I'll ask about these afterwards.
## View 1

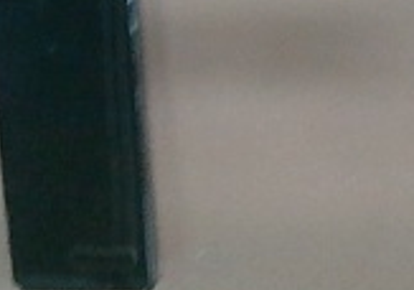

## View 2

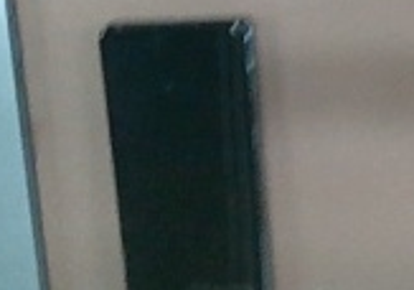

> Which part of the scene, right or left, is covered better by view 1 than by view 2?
right
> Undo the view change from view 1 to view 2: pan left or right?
right
